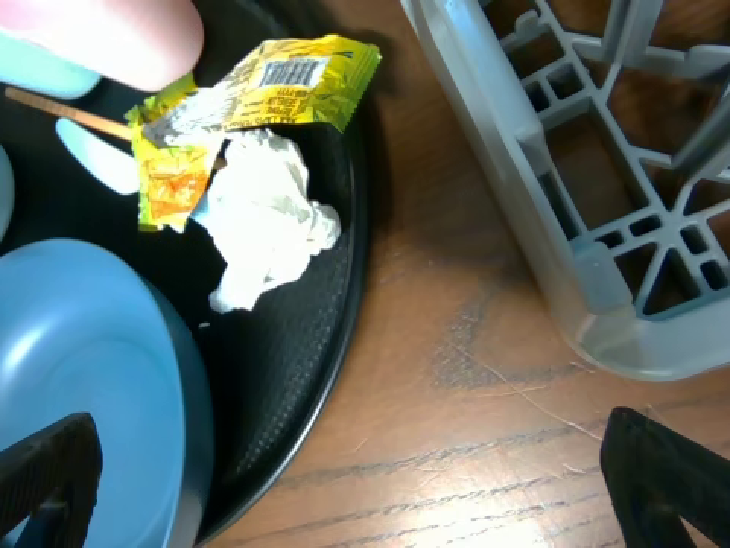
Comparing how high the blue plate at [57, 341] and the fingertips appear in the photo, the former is higher.
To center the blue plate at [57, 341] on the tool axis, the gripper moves 169 millimeters to the left and 81 millimeters down.
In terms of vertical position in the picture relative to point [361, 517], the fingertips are further up.
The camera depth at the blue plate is 279 millimeters.
